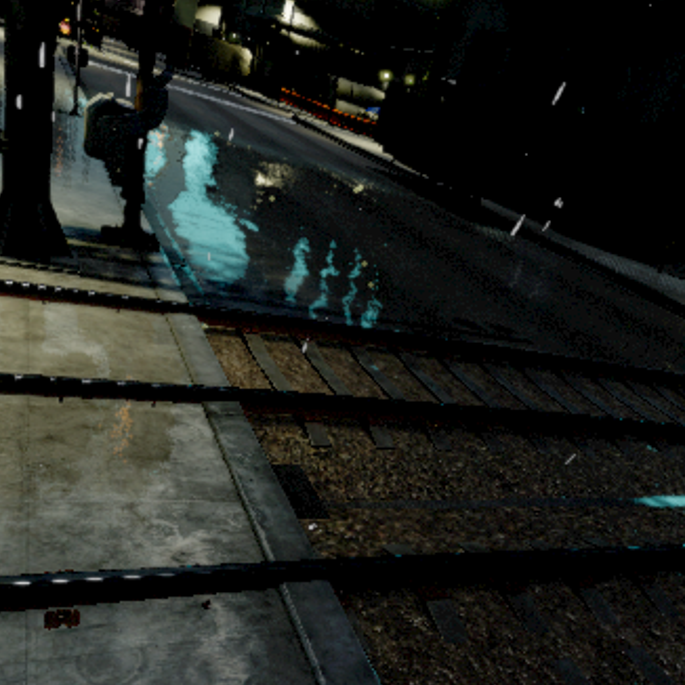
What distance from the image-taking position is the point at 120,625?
3287 mm

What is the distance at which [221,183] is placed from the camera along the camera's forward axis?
60.3ft

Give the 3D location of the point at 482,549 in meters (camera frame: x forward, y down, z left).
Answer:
(4.79, 1.56, -1.06)

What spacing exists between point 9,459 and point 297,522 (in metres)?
1.84

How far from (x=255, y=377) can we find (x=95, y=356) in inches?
59.7

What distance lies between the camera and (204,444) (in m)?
5.18

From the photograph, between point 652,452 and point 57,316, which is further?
point 652,452

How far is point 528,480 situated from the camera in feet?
21.1

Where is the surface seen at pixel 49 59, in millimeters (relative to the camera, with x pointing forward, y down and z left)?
(7615, -2664, 2809)

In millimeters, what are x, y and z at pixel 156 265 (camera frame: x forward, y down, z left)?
(9157, -871, 2288)

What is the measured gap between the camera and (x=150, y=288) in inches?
327

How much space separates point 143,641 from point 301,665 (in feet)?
2.55

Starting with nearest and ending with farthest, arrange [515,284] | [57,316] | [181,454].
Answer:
[181,454] → [57,316] → [515,284]

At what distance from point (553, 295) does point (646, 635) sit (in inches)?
520

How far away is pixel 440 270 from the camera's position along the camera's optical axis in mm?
15691

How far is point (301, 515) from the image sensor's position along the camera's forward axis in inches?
193

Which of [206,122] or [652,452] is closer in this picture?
[652,452]

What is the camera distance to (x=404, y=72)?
6999 cm

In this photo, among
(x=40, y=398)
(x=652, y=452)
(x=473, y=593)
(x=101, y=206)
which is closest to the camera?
(x=473, y=593)

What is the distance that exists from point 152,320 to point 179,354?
84cm

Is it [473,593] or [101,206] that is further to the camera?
[101,206]

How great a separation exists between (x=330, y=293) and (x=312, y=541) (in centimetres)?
709

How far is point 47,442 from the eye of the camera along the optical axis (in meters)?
4.73
